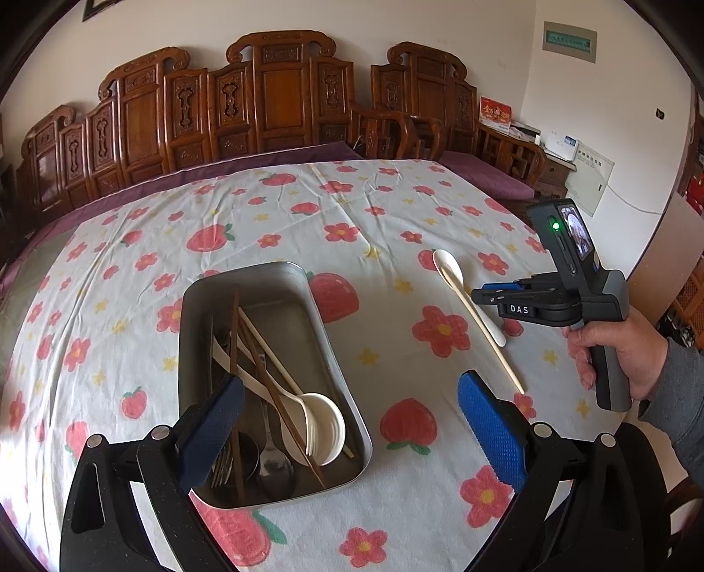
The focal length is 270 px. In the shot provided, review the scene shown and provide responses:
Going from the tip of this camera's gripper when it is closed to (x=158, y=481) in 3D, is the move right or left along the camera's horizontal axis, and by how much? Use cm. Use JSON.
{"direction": "left", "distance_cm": 4.9}

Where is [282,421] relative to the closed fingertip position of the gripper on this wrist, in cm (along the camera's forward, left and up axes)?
(5.8, 5.3, -5.9)

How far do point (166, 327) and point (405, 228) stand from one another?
37.5 cm

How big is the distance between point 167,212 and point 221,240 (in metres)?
0.210

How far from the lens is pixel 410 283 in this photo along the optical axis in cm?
33.3

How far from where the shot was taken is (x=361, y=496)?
0.542 ft

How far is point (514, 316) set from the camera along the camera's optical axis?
217 millimetres

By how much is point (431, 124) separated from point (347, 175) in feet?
1.545

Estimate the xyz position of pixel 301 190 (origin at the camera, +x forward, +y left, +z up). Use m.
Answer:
(0.508, 0.101, 0.220)

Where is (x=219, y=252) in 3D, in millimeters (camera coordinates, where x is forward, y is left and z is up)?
(353, 191, 67)

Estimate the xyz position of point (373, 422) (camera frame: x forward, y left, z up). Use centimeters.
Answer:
(21.0, -1.8, -10.3)

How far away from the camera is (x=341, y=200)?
18.97 inches

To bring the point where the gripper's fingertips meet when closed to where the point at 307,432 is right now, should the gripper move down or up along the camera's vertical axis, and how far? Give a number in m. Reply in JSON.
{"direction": "down", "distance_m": 0.059}

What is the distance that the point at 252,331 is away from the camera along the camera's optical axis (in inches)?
10.11

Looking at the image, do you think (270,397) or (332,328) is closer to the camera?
(270,397)

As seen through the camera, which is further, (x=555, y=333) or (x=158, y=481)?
(x=555, y=333)

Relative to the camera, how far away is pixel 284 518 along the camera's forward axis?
14.6cm

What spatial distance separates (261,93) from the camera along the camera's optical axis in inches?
36.27

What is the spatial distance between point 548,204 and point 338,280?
243mm

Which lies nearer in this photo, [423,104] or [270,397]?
[270,397]

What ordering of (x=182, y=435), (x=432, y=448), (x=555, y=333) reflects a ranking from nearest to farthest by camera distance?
(x=182, y=435)
(x=432, y=448)
(x=555, y=333)

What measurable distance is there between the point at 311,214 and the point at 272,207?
3.22 inches

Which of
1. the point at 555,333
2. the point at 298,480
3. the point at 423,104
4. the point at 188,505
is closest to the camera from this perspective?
the point at 188,505

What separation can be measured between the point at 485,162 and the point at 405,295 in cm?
147.7

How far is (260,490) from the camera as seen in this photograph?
0.520 ft

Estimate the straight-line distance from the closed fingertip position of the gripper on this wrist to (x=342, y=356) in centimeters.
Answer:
12.5

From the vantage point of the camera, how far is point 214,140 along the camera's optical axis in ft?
3.153
